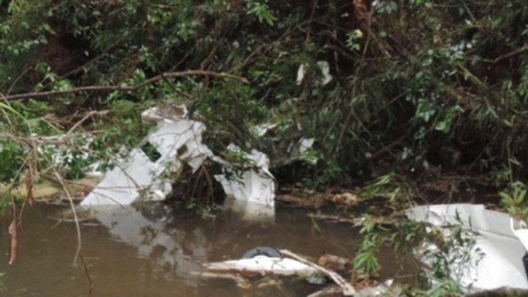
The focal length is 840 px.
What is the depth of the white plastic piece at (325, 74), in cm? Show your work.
Edge pixels: (320, 60), (326, 84)
Real size ≈ 18.4 cm
Apparent size = sqrt((326 - 320)^2 + (84 - 60)^2) = 25 px
Depth = focal length * real size / apparent size = 840 * 18.4 / 25 = 618.2 cm
